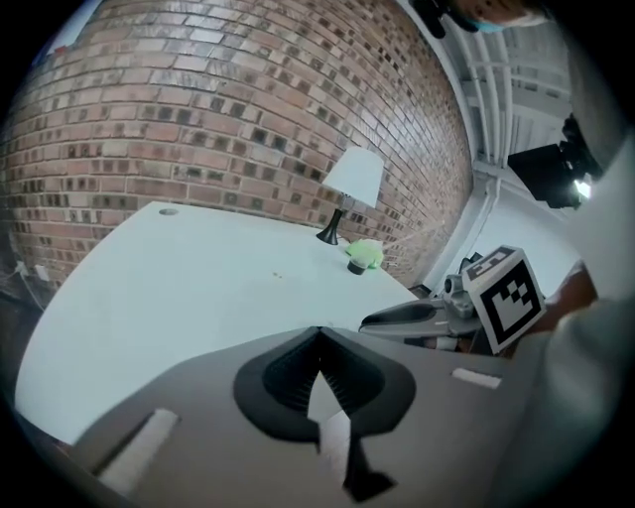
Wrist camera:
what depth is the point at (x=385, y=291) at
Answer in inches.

The camera is 15.5 inches from the point at (x=385, y=291).

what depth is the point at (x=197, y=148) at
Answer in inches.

The camera is 13.3 inches from the point at (x=197, y=148).

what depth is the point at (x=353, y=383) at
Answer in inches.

The camera is 2.5 inches from the point at (x=353, y=383).

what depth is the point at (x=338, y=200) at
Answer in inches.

The camera is 27.9 inches from the point at (x=338, y=200).

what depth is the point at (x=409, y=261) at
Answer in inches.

The camera is 63.8 inches from the point at (x=409, y=261).

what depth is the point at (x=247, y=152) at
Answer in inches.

The camera is 16.6 inches from the point at (x=247, y=152).

